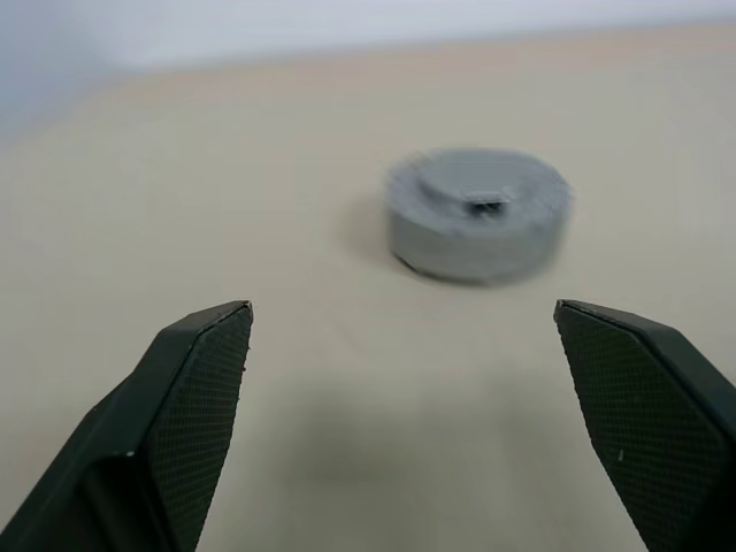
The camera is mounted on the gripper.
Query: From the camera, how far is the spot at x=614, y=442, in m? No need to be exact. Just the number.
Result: 0.08
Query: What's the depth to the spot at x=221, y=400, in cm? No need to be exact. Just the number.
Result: 8
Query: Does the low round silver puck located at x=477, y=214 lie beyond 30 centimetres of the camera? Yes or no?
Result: No
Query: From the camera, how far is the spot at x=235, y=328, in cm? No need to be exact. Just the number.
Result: 9
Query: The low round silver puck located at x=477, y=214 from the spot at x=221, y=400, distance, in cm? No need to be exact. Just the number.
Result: 15
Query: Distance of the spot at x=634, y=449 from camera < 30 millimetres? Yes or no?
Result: No
